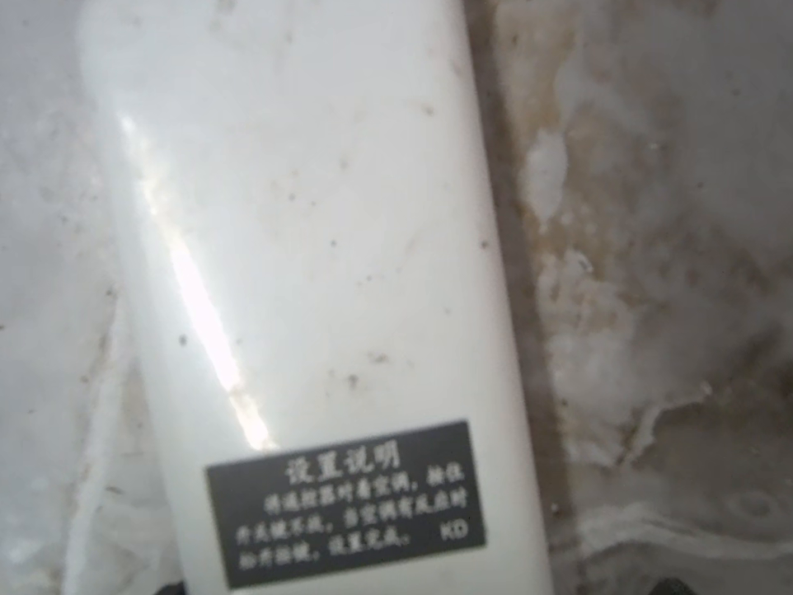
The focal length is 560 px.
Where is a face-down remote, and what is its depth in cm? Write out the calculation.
Position in the image: (319, 284)
Edges: (150, 408), (515, 349)
Apparent size = √((515 - 150)² + (408 - 349)²) = 370 px
Real size ≈ 5.1 cm
Depth = focal length · real size / apparent size = 560 · 5.1 / 370 = 7.7 cm
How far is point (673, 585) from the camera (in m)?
0.090
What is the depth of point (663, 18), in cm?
9.0
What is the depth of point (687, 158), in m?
0.091
